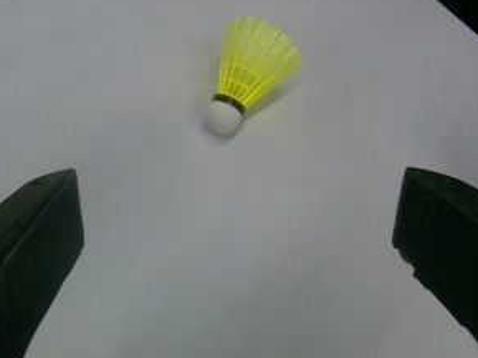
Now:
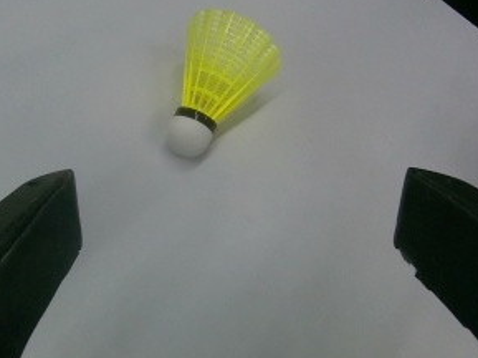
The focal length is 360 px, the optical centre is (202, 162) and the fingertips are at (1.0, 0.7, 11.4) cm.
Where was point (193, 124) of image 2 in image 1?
[227, 108]
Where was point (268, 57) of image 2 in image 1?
[289, 56]
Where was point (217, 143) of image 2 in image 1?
[244, 124]
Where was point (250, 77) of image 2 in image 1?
[274, 72]
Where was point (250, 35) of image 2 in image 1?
[276, 39]
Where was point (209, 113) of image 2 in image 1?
[240, 99]
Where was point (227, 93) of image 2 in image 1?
[255, 84]
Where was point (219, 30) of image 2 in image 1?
[251, 34]
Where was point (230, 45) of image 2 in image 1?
[259, 46]
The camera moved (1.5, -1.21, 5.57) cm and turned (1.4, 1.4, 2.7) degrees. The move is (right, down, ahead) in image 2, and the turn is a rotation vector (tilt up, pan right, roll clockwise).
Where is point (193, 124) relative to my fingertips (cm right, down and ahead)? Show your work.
Same point in image 1: (227, 108)
Lens distortion: small
Corrected for the turn = (227, 108) rotated by (-1.4, -1.4, -2.7) degrees = (216, 116)
Shift in x = 216 - 193 = 23 px
Pixels from centre = 216 - 202 = 14 px
Depth = (focal length * move right - pixels from centre * move ahead) / shift = (360 * 1.5 - 14 * 5.57) / 23 = (540 - 77.98) / 23 = 462.02 / 23 = 20.1 cm
Right of the camera = (x - centre x) * depth / focal length = (193 - 202) * 20.1 / 360 = -0.5 cm
Down from the camera = (y - centre y) * depth / focal length = (124 - 162) * 20.1 / 360 = -2.1 cm
Offset = (right, down, depth) - fingertips = (-0.5, -2.1, 20.1) - (1.0, 0.7, 11.4) = (-1.5, -2.8, 8.7) cm
Between the fingers? no
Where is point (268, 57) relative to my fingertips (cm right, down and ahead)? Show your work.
Same point in image 1: (289, 56)
Lens distortion: small
Corrected for the turn = (289, 56) rotated by (-1.4, -1.4, -2.7) degrees = (274, 62)
Shift in x = 274 - 268 = 6 px, too small to triangulate
Depth by eye ≈ 21.1 cm
Right of the camera = (x - centre x) * depth / focal length = (268 - 202) * 21.1 / 360 = 3.9 cm
Down from the camera = (y - centre y) * depth / focal length = (57 - 162) * 21.1 / 360 = -6.2 cm
Offset = (right, down, depth) - fingertips = (3.9, -6.2, 21.1) - (1.0, 0.7, 11.4) = (2.9, -6.9, 9.7) cm
Between the fingers? no
